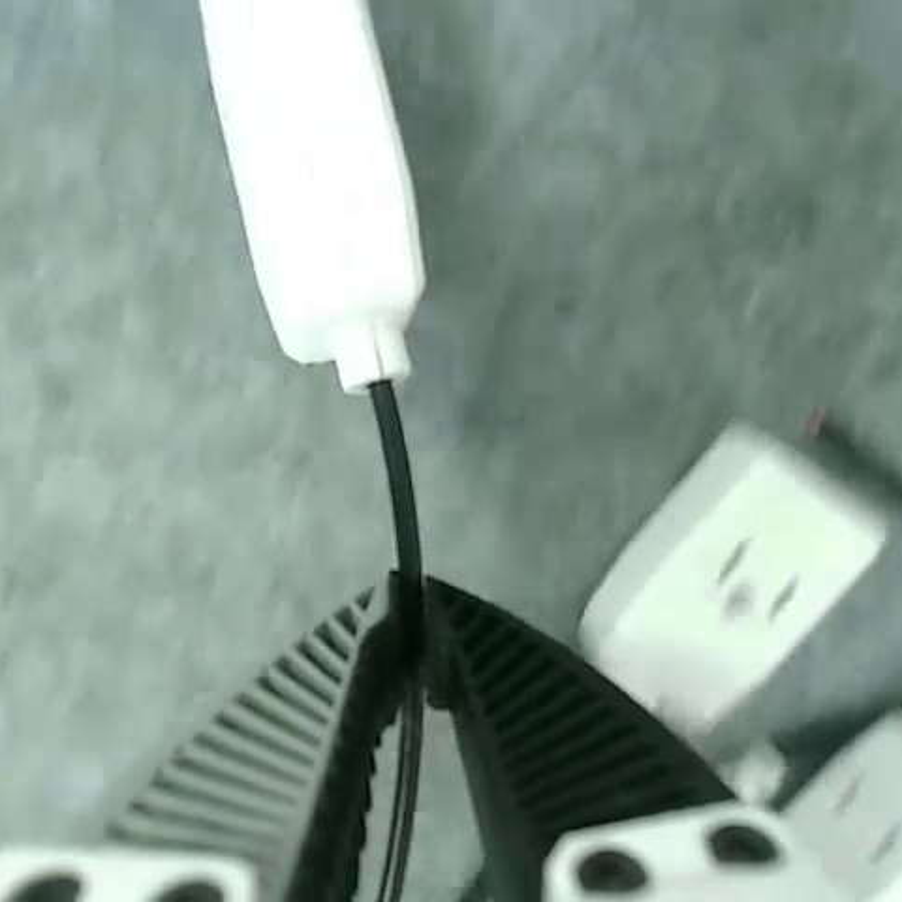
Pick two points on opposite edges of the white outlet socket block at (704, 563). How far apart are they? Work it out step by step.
Physical span ≈ 3.2 cm
Edge pixels: (652, 519), (798, 643)
Apparent span = √((798 − 652)² + (643 − 519)²) = 192 px
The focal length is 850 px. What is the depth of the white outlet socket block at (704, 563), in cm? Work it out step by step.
Depth = focal length × physical span ÷ apparent span = 850 × 3.2 ÷ 192 = 14.2 cm
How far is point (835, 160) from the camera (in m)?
0.145
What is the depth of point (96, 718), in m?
0.159
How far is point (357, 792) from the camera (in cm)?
9.6
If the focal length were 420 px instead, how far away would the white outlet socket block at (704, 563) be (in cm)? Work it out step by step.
Depth = focal length × physical span ÷ apparent span = 420 × 3.2 ÷ 192 = 7.0 cm
